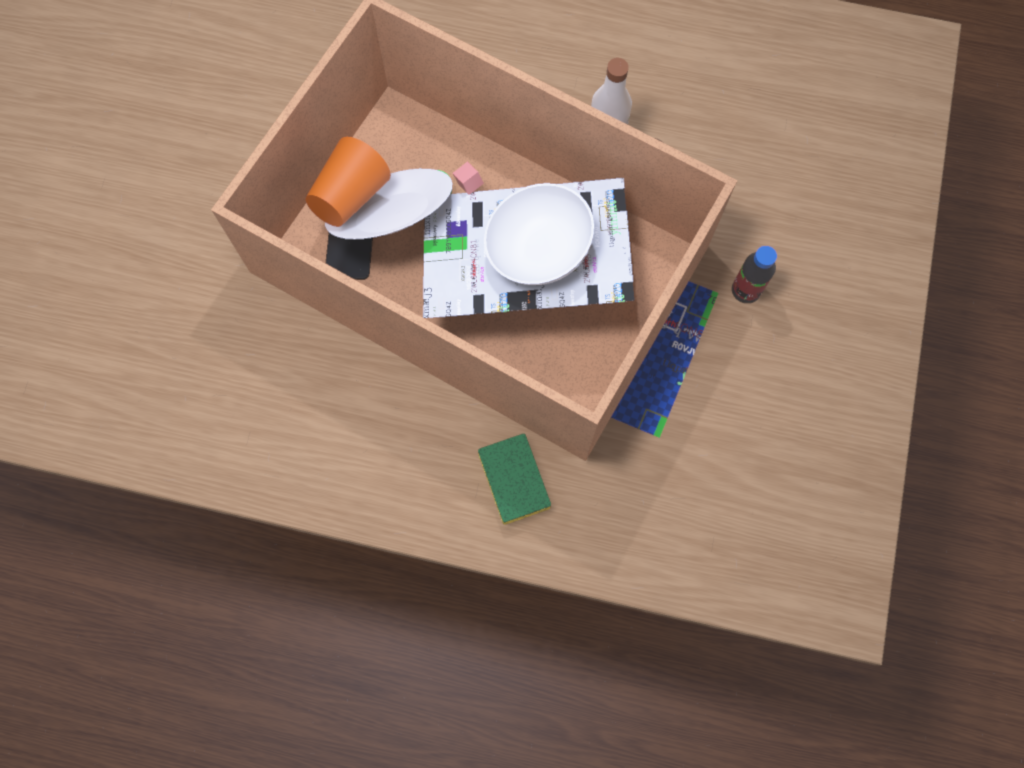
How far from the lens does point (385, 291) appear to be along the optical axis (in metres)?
1.62

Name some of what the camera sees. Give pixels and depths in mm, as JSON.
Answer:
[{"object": "cube", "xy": [468, 178], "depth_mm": 1531}, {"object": "bowl", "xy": [539, 234], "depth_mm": 1496}]

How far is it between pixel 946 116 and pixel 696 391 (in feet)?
2.10

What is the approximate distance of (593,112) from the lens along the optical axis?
1462 millimetres

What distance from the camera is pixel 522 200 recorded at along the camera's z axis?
58.62 inches

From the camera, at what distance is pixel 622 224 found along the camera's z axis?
4.918 feet

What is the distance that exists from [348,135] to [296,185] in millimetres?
142

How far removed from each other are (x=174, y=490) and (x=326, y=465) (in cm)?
22.5

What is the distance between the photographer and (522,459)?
151.6 centimetres

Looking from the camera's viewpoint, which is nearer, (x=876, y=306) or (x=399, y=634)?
(x=876, y=306)

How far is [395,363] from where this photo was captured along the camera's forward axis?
158.7 centimetres

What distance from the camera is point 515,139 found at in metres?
1.65

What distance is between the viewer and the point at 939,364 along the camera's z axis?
236.1cm

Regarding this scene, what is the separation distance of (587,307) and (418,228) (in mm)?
296

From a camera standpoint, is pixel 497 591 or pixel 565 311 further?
pixel 497 591

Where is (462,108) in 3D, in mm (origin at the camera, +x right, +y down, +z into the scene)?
(-78, -436, 1649)

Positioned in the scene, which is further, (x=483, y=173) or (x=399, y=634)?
(x=399, y=634)

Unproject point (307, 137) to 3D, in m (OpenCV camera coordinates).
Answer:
(-0.304, -0.366, 1.546)
